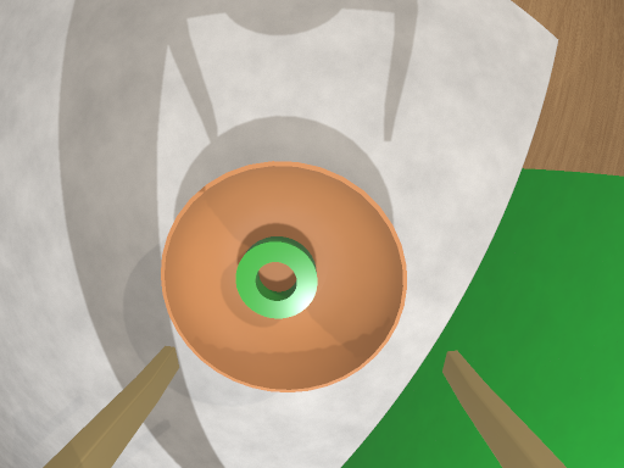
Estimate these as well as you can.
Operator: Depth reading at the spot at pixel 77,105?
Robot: The spot at pixel 77,105 appears at a camera distance of 0.223 m.
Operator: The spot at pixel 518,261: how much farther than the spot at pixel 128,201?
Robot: The depth of the spot at pixel 518,261 minus the depth of the spot at pixel 128,201 comes out to 0.374 m.
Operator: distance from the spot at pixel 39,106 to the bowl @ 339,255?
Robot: The spot at pixel 39,106 and the bowl @ 339,255 sit about 0.343 m from each other.
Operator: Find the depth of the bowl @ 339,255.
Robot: The bowl @ 339,255 is at a depth of 0.252 m.
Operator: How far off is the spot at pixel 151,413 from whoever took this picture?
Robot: The spot at pixel 151,413 is at a depth of 0.295 m.
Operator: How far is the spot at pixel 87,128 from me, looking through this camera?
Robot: The spot at pixel 87,128 lies at roughly 0.229 m from the camera.
